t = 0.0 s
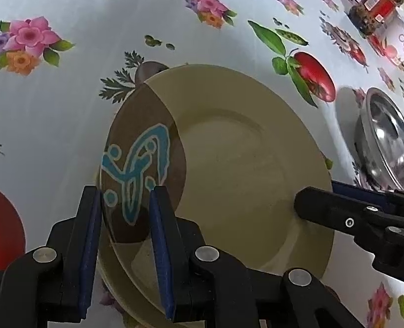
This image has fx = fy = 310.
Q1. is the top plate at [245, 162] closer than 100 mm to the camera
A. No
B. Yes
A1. A

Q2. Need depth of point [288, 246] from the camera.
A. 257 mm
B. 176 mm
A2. B

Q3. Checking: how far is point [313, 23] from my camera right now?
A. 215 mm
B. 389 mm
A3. B

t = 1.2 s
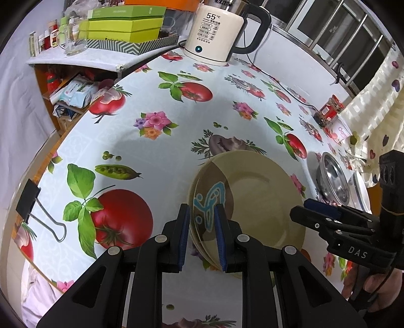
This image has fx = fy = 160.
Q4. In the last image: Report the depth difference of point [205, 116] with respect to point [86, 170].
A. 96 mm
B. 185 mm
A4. A

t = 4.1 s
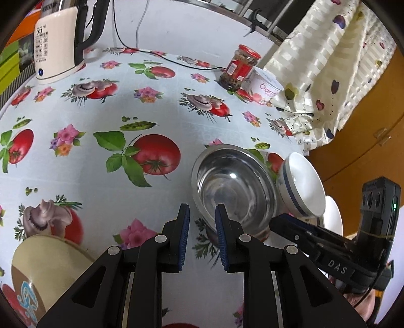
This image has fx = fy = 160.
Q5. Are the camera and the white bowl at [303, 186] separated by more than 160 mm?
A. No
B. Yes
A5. B

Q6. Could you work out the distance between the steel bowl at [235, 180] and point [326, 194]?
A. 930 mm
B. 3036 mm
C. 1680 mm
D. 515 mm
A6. A

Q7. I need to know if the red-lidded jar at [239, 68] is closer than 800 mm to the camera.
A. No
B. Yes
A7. B

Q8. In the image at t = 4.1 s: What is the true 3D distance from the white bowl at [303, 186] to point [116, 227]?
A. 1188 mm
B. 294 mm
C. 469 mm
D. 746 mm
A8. B

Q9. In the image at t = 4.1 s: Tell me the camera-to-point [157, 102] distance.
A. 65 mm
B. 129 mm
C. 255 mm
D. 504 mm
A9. C

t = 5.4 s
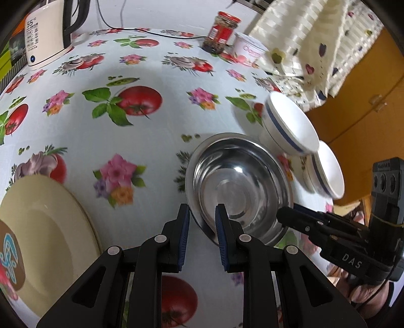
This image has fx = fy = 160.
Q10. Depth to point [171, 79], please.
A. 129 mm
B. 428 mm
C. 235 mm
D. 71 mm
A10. C

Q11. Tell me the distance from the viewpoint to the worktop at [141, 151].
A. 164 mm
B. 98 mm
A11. A

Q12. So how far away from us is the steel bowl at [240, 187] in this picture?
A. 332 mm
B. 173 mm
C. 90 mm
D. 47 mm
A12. B

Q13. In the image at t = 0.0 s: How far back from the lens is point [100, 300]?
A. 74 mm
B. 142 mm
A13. B

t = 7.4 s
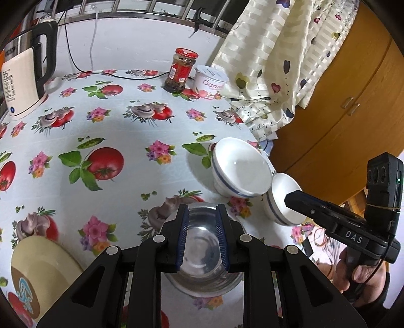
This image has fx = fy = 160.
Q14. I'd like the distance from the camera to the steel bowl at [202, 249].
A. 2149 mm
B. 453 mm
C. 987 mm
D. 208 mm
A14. D

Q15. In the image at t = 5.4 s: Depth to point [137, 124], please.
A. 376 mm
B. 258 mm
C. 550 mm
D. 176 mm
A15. D

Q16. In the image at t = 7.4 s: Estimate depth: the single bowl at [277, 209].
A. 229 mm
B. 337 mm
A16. A

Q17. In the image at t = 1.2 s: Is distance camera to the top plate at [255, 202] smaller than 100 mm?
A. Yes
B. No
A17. B

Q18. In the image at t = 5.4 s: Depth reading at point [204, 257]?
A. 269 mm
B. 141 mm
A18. B

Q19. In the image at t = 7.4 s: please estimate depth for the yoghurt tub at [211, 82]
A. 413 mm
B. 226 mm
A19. A

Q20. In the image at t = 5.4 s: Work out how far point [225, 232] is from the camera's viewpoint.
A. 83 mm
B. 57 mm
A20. A

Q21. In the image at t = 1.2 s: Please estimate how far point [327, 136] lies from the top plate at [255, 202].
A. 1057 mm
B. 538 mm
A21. B

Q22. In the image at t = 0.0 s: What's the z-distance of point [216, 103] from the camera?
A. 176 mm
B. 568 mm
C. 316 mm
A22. A

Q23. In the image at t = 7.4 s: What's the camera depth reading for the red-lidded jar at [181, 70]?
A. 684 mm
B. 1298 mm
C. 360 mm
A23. C

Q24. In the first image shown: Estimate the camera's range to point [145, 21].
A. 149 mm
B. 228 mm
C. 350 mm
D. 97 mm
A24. B

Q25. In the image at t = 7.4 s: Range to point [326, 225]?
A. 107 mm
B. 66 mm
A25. A

